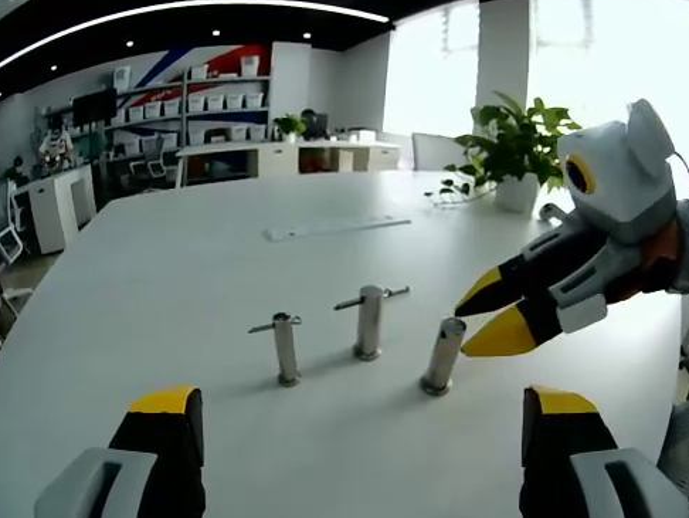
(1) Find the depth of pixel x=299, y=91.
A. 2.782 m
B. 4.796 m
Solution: B
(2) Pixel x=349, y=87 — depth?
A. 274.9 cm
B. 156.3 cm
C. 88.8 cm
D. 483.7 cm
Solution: D
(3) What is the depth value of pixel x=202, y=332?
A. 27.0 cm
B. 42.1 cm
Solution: A
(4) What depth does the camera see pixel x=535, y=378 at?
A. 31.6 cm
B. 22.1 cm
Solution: B
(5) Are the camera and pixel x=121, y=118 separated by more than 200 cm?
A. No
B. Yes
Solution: B
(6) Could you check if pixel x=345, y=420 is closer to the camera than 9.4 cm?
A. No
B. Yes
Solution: A
